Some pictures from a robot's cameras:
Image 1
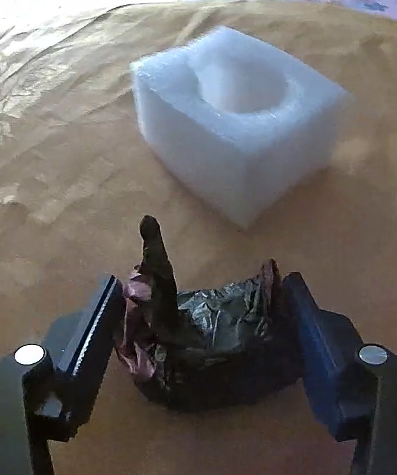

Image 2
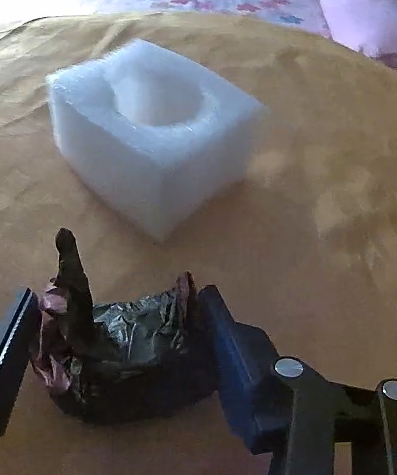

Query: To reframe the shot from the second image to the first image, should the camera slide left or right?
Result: left
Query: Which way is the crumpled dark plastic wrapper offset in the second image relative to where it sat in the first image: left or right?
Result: left
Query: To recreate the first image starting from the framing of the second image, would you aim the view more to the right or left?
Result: left
